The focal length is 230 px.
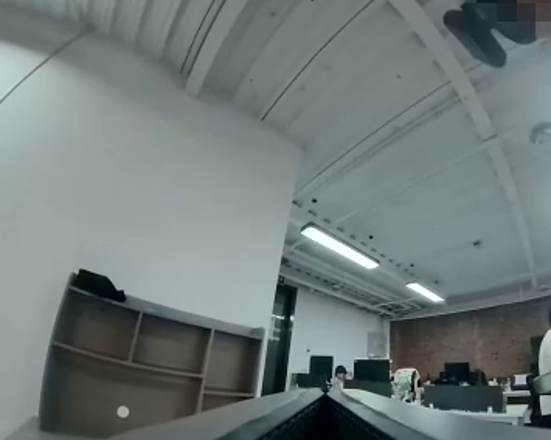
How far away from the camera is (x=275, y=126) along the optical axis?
2.039 meters

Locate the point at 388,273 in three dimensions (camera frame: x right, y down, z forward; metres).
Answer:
(1.845, 0.840, 3.449)

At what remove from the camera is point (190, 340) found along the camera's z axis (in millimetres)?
1024

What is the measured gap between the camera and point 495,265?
280.8 cm

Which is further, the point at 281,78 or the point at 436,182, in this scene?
the point at 436,182

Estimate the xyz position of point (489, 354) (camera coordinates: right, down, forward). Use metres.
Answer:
(4.265, 2.564, 2.934)

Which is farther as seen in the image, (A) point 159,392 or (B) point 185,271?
(B) point 185,271

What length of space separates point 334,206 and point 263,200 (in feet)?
4.461

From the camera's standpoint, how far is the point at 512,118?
123.2cm

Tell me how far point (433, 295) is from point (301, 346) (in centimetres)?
277.1

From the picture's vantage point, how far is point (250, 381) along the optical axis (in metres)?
0.992

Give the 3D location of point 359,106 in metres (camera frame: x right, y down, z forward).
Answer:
(0.600, -0.899, 1.691)

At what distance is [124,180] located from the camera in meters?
1.194

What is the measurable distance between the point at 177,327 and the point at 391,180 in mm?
2200

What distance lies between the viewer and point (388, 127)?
5.766 ft

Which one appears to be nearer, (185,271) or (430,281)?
(185,271)

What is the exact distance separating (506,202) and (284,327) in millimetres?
4164

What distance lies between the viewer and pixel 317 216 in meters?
2.955

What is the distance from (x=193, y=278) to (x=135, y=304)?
0.301 meters

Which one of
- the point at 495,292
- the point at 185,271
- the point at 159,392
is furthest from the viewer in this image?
the point at 495,292

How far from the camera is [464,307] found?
12.473 feet

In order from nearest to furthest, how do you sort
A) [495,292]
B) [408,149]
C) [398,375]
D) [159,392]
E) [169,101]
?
[159,392] → [169,101] → [408,149] → [398,375] → [495,292]

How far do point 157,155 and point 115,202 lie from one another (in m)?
0.368
